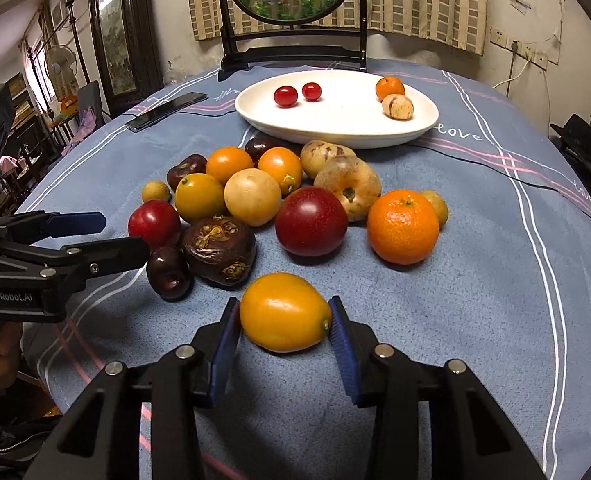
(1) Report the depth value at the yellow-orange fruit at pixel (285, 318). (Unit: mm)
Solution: about 100 millimeters
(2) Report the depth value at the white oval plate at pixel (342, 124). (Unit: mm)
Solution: about 268 millimeters
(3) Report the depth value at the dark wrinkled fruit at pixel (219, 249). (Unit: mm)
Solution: about 133 millimeters
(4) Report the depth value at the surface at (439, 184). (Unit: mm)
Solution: about 193 millimeters
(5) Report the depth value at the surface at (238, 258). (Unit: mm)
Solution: about 137 millimeters
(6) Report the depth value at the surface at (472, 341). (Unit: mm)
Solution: about 108 millimeters
